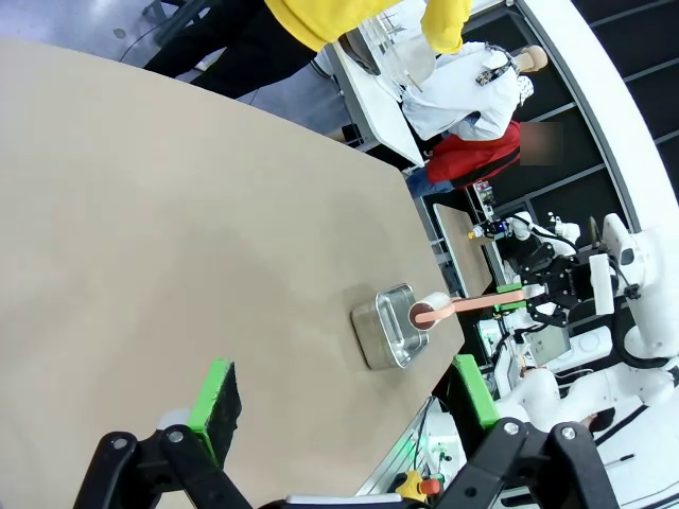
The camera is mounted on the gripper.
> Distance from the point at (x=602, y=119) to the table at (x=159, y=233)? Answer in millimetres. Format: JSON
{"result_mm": 4185}
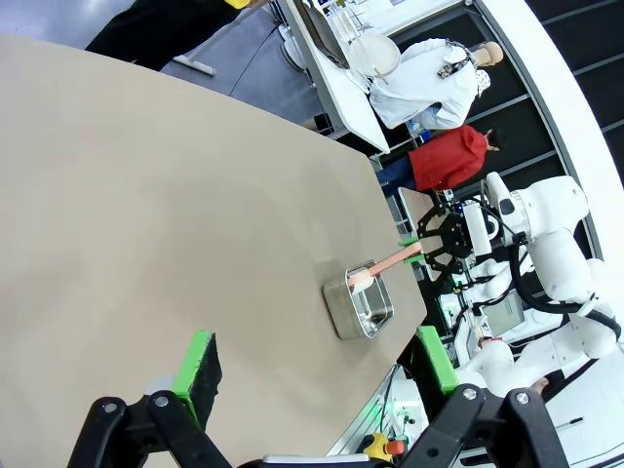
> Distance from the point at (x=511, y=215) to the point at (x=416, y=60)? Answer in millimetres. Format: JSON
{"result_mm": 1615}
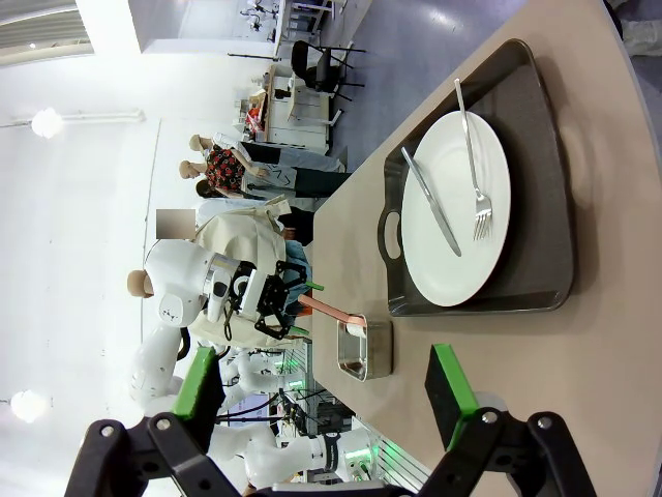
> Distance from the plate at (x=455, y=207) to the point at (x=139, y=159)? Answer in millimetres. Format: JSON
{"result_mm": 4959}
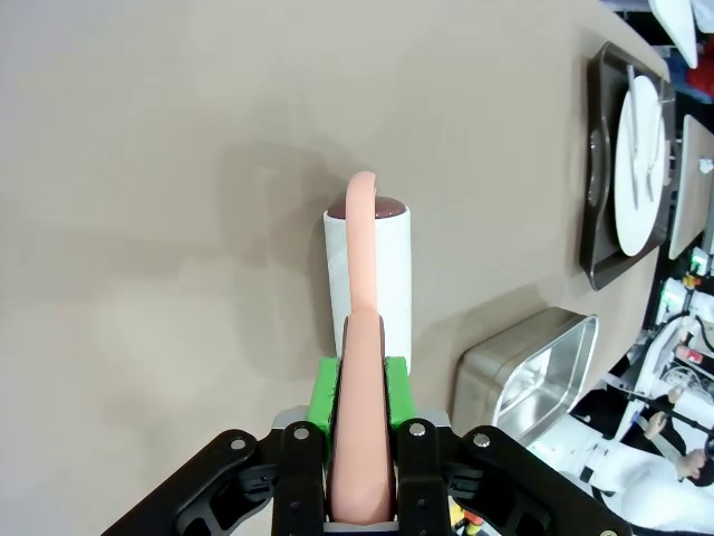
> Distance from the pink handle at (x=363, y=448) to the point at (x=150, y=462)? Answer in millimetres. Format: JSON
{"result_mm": 165}
